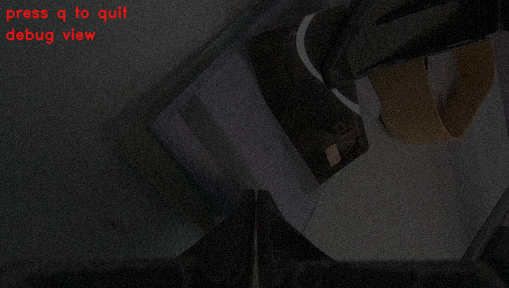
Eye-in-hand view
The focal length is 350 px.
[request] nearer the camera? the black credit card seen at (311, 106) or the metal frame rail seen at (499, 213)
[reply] The black credit card.
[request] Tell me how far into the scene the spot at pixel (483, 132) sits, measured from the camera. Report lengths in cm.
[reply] 45.2 centimetres.
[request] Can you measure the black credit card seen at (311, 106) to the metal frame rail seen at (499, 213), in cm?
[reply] 42.0 centimetres.
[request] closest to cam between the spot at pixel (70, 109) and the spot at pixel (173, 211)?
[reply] The spot at pixel (70, 109).
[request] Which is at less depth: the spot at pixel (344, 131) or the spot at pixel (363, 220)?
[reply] The spot at pixel (344, 131).
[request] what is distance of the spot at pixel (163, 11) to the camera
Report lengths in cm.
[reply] 15.0 centimetres.
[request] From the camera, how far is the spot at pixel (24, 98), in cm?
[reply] 11.1 centimetres.
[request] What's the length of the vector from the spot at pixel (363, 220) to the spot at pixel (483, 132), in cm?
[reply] 31.9 centimetres.
